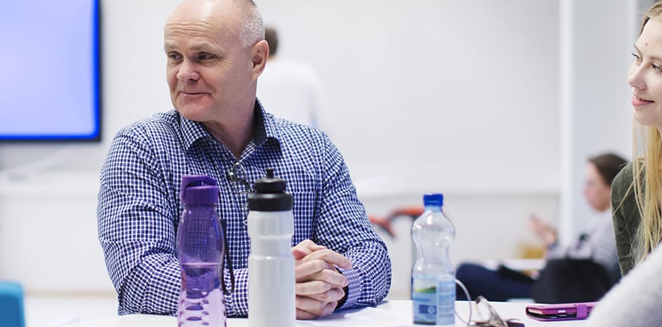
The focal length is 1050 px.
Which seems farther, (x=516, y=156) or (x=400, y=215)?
(x=516, y=156)

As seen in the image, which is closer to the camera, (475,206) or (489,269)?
(489,269)

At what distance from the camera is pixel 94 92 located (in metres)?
7.28

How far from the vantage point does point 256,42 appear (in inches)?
108

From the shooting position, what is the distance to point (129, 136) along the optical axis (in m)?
2.49

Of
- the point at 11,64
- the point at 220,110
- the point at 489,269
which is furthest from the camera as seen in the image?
the point at 11,64

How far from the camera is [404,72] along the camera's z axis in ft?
24.2

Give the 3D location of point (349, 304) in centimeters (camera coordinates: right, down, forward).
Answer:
(4, 30, 223)

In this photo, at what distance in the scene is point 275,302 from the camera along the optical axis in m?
1.79

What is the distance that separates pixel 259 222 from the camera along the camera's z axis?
177 centimetres

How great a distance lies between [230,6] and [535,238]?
506 cm

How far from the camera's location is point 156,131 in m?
2.55

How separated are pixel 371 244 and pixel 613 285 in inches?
70.7

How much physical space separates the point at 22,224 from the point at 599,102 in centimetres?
400

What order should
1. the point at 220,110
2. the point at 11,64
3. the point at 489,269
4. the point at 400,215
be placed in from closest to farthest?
1. the point at 220,110
2. the point at 489,269
3. the point at 400,215
4. the point at 11,64

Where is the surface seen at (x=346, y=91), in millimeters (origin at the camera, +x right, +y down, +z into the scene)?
(103, -498, 7388)

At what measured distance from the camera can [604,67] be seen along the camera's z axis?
628cm

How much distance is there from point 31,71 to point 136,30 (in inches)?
31.9

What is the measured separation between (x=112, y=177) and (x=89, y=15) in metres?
5.13

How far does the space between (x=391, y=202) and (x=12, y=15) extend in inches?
118

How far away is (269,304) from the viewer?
1783 mm

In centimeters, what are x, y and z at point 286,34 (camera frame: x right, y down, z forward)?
(-31, -90, 736)

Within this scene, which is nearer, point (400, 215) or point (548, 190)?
point (400, 215)
